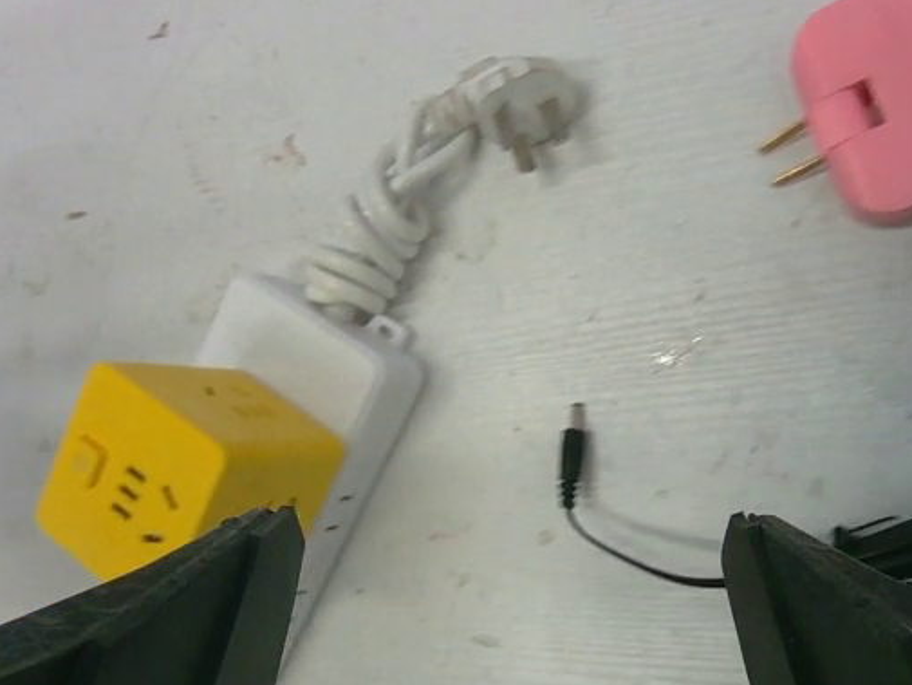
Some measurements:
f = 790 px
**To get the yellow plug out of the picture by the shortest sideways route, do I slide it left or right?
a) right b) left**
b) left

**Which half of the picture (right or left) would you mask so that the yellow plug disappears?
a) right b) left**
b) left

